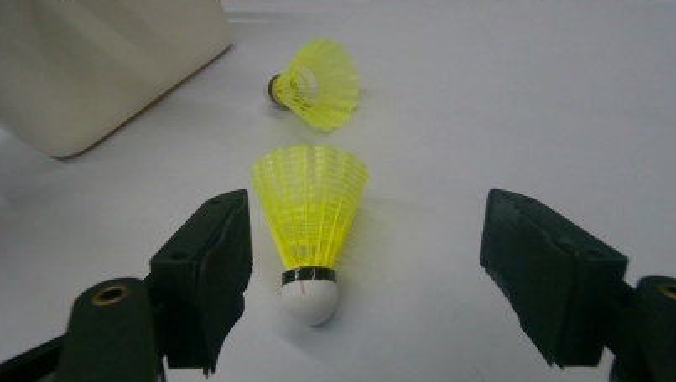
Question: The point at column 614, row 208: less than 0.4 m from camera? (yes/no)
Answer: Yes.

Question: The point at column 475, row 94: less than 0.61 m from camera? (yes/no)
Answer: Yes.

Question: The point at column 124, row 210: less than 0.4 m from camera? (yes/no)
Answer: Yes.

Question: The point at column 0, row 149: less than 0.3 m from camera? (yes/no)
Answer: No.

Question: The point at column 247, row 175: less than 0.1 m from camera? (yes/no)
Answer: No.

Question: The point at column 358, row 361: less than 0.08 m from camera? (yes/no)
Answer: No.

